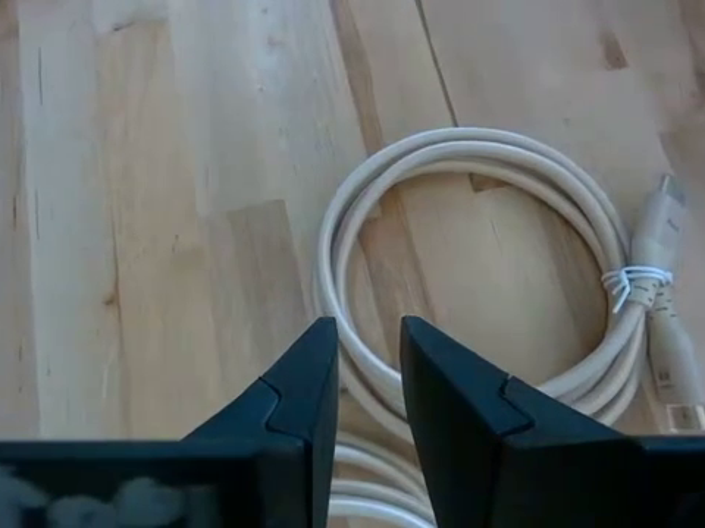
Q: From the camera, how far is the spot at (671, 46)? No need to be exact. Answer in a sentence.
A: In camera coordinates, the spot at (671, 46) has a depth of 23 cm.
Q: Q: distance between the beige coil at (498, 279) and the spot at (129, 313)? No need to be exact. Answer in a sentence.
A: Measured in 3D, the distance from the beige coil at (498, 279) to the spot at (129, 313) is 17 cm.
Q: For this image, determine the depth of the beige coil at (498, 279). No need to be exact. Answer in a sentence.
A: The depth of the beige coil at (498, 279) is 21 cm.
